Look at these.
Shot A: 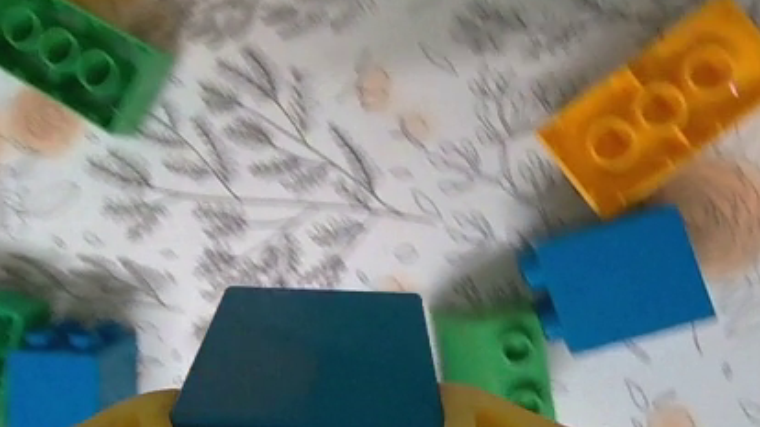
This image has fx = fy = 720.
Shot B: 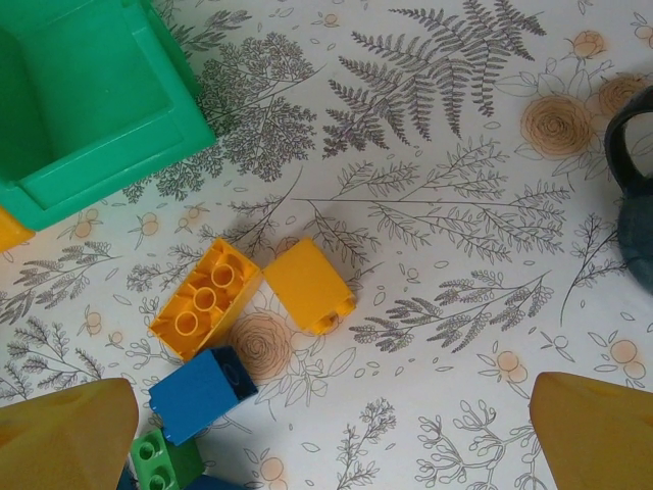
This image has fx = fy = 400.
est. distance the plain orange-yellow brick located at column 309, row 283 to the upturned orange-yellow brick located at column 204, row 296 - 65 millimetres
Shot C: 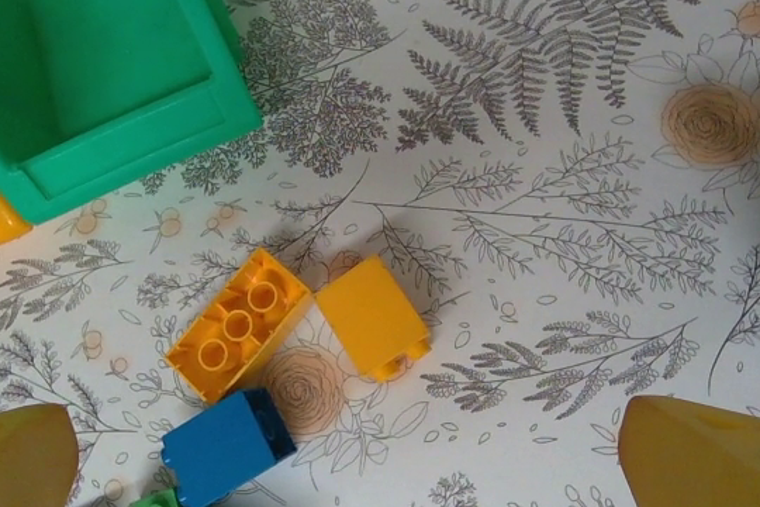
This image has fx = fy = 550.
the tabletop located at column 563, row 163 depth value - 249 millimetres
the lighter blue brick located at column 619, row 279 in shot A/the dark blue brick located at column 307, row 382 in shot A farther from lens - The lighter blue brick
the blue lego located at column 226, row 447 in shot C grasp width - 32 millimetres
